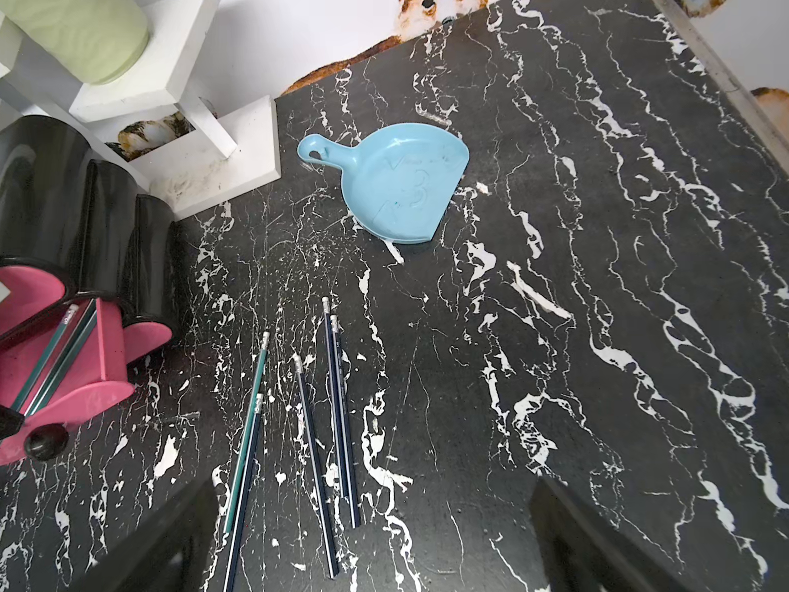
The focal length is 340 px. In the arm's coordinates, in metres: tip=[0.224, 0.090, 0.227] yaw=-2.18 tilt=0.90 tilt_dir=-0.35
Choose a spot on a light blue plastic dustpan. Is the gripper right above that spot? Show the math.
Light blue plastic dustpan: pixel (404, 167)
Where the gripper would land: (456, 470)
Offset right in the image ≈ -0.034 m
Offset up in the image ≈ 0.309 m
Image right, in the arm's axes = (cos(yaw), sin(yaw)) = (cos(-2.18), sin(-2.18)) = (-0.572, -0.820)
Image up, in the arm's axes = (-sin(yaw), cos(yaw)) = (0.820, -0.572)
Move = offset right × image right + offset up × image up = -0.034 × (-0.572, -0.820) + 0.309 × (0.820, -0.572) = (0.273, -0.149) m
New position = tip + move = (0.224, 0.090) + (0.273, -0.149) = (0.497, -0.059) m
Length of the move = √(0.273² + (-0.149)²) = 0.311 m
Lined up (within 0.02 m)? 0.311 ≥ 0.02, so no
